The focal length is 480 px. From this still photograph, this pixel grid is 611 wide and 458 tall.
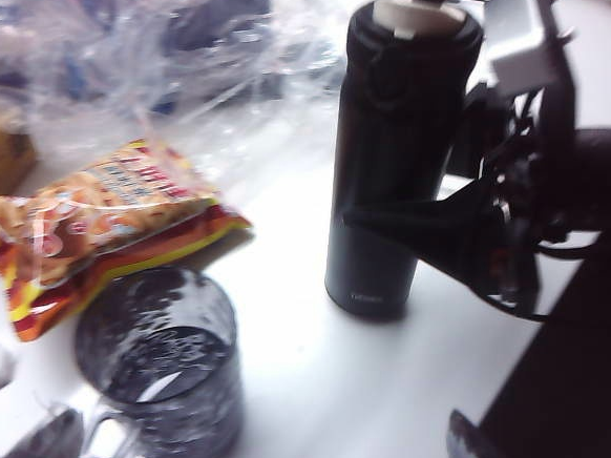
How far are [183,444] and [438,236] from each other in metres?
0.170

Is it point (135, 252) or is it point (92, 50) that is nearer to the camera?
point (135, 252)

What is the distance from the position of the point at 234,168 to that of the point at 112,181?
13.2 cm

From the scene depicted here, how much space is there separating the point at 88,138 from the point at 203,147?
10.3cm

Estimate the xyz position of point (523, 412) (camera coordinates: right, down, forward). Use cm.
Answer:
(14.1, 11.9, 30.8)

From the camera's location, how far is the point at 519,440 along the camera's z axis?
295 mm

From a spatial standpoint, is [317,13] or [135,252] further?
[317,13]

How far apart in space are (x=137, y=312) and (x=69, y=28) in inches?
9.95

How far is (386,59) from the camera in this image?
213mm

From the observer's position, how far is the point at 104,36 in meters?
0.394

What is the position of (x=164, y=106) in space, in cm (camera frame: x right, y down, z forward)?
(-14.1, -12.2, 48.0)

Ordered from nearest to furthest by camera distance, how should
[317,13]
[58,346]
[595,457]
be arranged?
[595,457] < [58,346] < [317,13]

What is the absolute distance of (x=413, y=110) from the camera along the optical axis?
0.737 ft

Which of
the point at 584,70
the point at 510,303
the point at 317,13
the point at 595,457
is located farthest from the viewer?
the point at 584,70

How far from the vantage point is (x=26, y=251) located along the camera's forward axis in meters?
0.304

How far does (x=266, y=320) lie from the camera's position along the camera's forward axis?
1.134ft

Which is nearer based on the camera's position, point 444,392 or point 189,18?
point 444,392

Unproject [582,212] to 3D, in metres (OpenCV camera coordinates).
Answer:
(0.136, -0.008, 0.236)

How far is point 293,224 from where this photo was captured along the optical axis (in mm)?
415

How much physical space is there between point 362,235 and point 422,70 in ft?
0.361

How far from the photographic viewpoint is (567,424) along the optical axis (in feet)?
0.993

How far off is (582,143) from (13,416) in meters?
0.354

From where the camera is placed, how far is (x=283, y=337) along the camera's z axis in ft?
1.106
